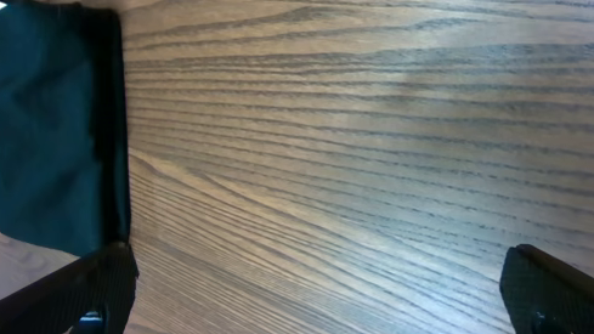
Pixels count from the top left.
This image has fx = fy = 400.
The dark fabric at pixel x=28, y=83 lies to the gripper's left.
The approach depth from the fingertips to the dark fabric at pixel x=28, y=83 is about 0.253 metres.
